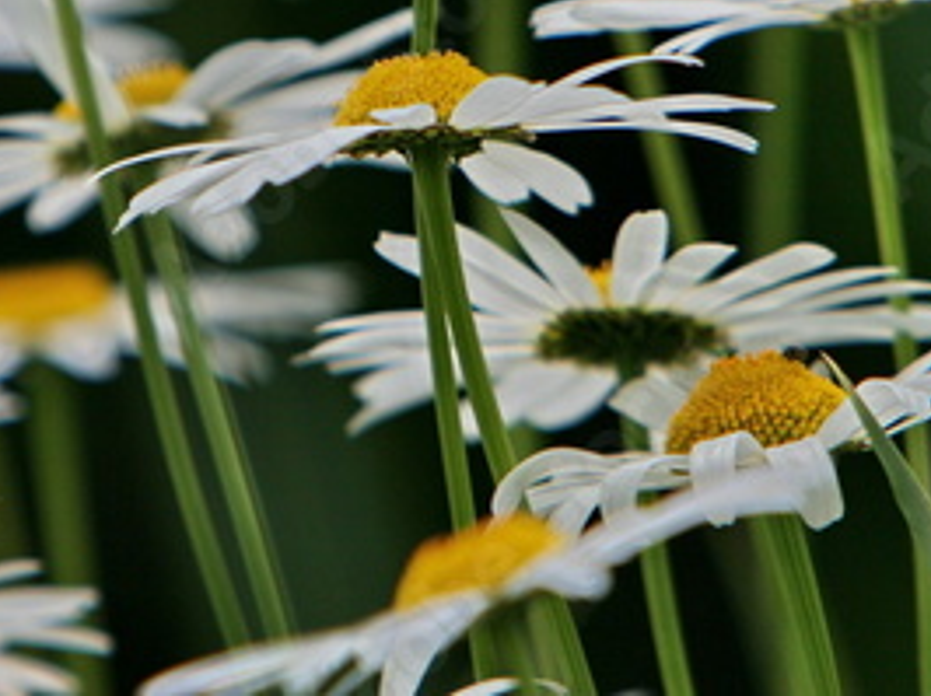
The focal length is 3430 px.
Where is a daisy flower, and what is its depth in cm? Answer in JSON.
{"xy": [449, 124], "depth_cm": 26.8}
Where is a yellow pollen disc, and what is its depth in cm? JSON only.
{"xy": [754, 403], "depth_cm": 26.3}
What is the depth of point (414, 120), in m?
0.26
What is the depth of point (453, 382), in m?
0.26
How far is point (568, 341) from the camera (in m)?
0.30
